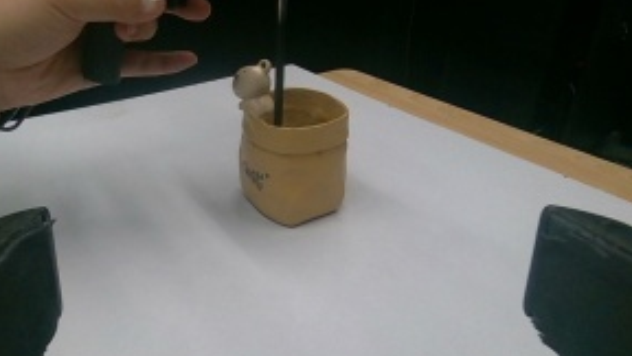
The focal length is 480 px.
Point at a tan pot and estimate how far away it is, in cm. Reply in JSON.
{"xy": [290, 152], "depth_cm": 31.0}
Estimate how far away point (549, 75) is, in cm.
131.6
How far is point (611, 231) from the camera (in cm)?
6.9
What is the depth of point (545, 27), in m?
1.27
